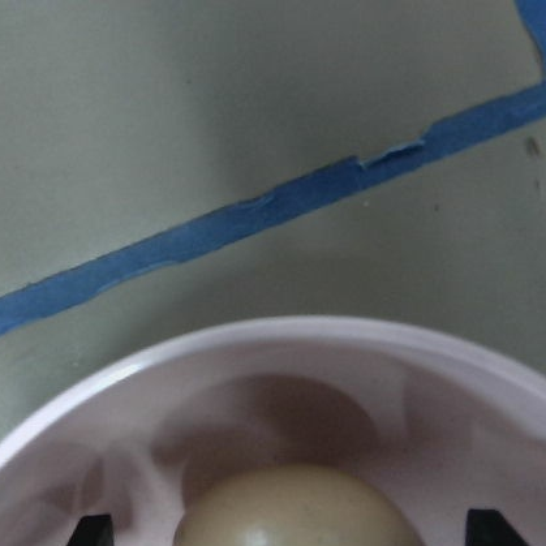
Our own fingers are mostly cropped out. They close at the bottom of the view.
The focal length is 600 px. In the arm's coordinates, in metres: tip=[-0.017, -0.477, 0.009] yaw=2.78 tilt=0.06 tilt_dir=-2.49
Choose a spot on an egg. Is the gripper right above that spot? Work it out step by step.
Egg: at (288, 544)
Where the gripper would land: (284, 531)
Gap right in the picture ≈ -0.001 m
Gap up in the picture ≈ 0.006 m (measured parallel to the ground, though from here the point appears below the landing spot)
Picture right, in the arm's axes = (cos(yaw), sin(yaw)) = (cos(2.78), sin(2.78)) = (-0.935, 0.354)
Picture up, in the arm's axes = (-sin(yaw), cos(yaw)) = (-0.354, -0.935)
Move = gap right · picture right + gap up · picture up = -0.001 · (-0.935, 0.354) + 0.006 · (-0.354, -0.935) = (-0.001, -0.006) m
New position = tip + move = (-0.017, -0.477) + (-0.001, -0.006) = (-0.018, -0.483) m
Length of the move = √((-0.001)² + (-0.006)²) = 0.006 m
Lined up (within 0.02 m)? 0.006 < 0.02, so yes
